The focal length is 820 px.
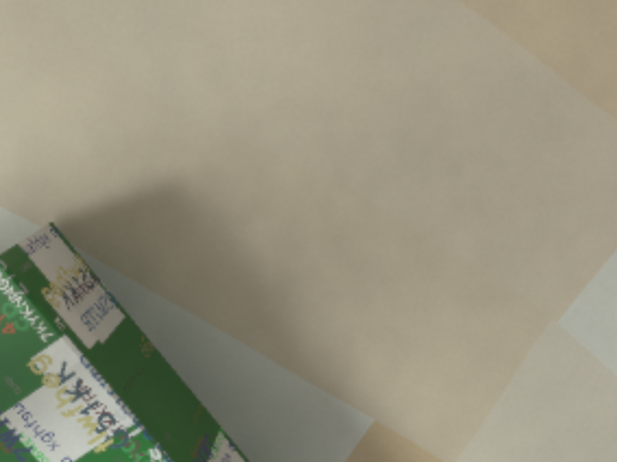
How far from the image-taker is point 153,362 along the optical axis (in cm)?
22.0

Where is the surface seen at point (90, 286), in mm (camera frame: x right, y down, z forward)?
(-57, 15, 216)

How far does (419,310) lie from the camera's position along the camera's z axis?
8.62 inches

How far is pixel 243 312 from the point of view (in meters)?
0.223

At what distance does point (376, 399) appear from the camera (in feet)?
0.743

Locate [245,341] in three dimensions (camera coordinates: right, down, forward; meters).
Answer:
(-0.017, 0.030, 0.225)

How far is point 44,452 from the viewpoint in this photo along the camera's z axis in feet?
0.653

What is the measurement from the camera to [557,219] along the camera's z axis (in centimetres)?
21.0

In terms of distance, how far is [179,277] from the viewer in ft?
0.727

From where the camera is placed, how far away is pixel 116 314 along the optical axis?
0.219m

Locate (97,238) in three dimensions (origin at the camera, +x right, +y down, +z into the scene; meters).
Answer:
(-0.056, 0.002, 0.221)

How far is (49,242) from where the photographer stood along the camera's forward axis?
211 millimetres
